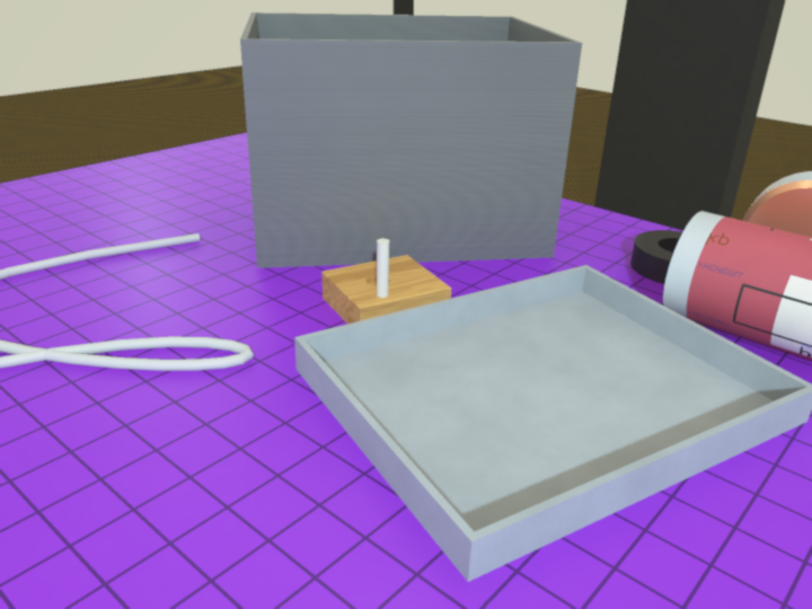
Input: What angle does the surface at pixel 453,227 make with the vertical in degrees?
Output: 0 degrees
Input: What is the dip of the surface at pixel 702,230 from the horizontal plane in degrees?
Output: 28 degrees
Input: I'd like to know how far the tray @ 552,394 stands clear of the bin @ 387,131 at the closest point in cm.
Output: 6.1 cm
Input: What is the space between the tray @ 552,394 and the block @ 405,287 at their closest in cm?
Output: 1.4 cm
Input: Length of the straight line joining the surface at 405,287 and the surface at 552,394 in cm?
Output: 12.3 cm
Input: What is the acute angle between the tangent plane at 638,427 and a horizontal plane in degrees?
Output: 0 degrees
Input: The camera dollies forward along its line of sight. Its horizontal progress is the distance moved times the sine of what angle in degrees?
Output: 63 degrees
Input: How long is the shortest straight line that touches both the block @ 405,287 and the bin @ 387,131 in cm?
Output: 3.1 cm
